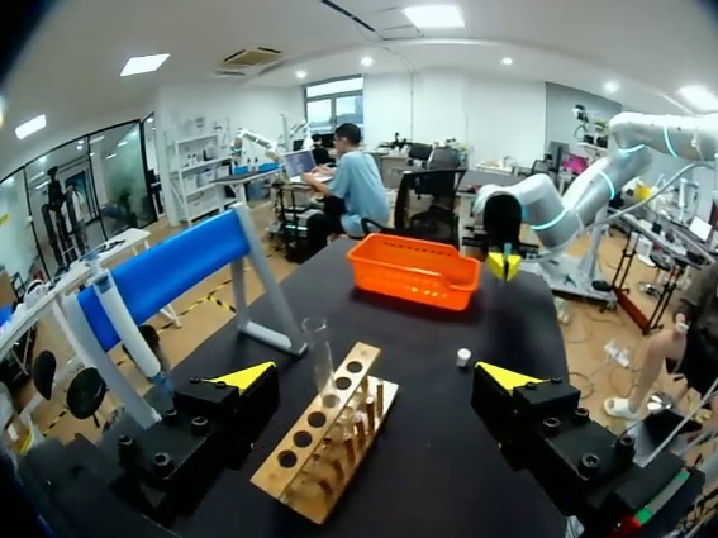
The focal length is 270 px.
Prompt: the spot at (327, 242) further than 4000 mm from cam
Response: No

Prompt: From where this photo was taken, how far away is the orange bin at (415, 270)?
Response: 54.0 cm

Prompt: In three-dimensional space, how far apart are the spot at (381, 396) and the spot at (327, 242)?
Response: 181.1 cm

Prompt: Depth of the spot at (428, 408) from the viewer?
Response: 35.3 cm

